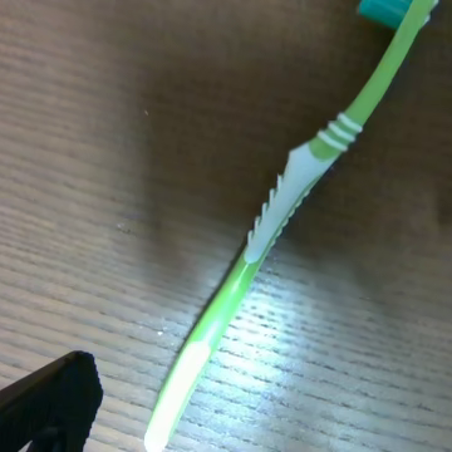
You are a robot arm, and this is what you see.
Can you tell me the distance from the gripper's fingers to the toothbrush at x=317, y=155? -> About 60 millimeters from the toothbrush at x=317, y=155.
